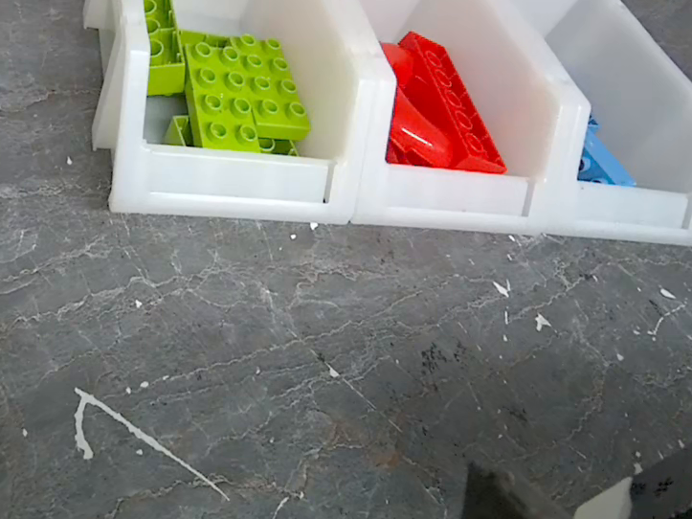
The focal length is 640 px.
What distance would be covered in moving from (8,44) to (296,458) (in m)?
0.246

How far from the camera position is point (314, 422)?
0.293 meters

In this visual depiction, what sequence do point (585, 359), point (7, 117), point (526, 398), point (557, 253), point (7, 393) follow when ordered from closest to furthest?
point (7, 393) → point (7, 117) → point (526, 398) → point (585, 359) → point (557, 253)

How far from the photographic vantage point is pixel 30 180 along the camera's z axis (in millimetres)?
277

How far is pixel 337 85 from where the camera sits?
315 millimetres

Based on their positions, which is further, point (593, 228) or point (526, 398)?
point (593, 228)

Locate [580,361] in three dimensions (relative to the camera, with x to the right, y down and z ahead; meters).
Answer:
(0.114, 0.046, 0.396)

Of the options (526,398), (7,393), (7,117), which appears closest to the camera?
(7,393)

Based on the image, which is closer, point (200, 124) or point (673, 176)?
point (200, 124)

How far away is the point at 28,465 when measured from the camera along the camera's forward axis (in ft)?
0.728

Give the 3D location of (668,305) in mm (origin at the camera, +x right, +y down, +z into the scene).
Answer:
(181, 20, 462)

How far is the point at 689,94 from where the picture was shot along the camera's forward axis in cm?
45.5

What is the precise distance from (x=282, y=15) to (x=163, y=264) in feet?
0.520

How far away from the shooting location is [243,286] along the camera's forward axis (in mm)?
310

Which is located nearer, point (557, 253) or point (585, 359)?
point (585, 359)

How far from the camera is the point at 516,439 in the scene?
1.131 ft

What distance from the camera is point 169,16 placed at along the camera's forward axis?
32.3 centimetres

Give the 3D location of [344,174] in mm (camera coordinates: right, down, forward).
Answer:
(-3, -39, 313)

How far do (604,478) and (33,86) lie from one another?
1.082 feet

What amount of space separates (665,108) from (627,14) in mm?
69

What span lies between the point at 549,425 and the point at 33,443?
0.244 metres

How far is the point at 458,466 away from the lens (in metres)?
0.320

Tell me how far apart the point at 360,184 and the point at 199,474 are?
14.3cm
